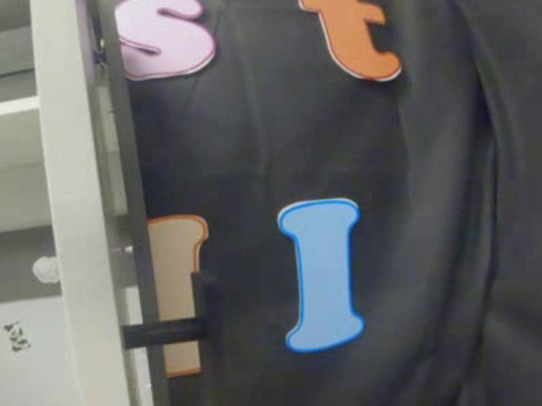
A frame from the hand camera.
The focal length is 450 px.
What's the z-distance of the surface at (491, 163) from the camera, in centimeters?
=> 72.5 cm
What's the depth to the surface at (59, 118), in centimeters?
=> 12.4 cm
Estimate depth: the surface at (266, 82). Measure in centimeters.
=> 69.0 cm
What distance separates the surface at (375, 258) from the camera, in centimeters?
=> 71.9 cm
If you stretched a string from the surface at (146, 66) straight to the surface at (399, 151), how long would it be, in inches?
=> 17.0 in
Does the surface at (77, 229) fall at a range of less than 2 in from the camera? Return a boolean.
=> false
